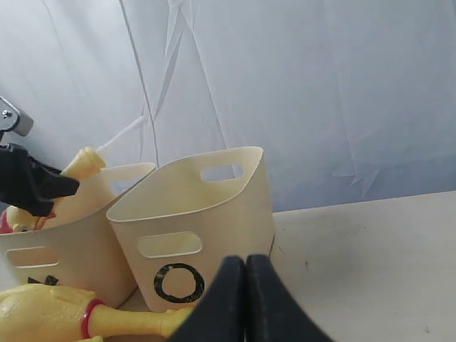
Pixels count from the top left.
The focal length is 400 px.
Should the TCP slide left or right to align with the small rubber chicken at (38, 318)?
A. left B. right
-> A
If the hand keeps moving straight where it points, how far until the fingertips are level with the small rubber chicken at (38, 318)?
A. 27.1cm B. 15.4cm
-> A
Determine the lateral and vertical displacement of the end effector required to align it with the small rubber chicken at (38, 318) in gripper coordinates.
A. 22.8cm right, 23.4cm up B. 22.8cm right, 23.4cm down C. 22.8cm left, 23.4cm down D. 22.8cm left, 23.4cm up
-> C
